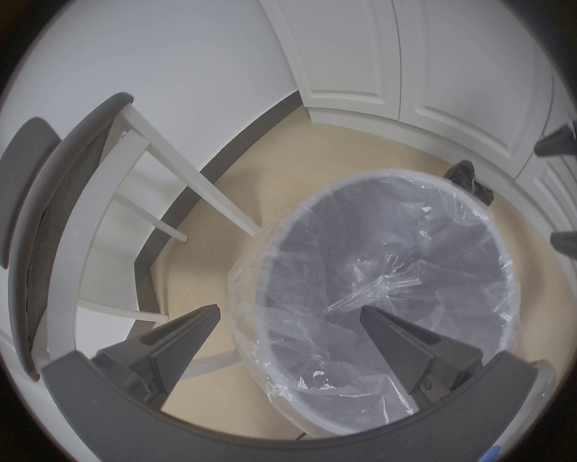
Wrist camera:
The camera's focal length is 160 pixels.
Of the spot at <287, 99> and the spot at <299, 335>, the shallower in depth is the spot at <299, 335>.
Of the spot at <268, 329> and the spot at <369, 245>, the shallower in depth is the spot at <268, 329>.
Of the spot at <272, 320> and the spot at <379, 277>, the shallower in depth is the spot at <272, 320>.
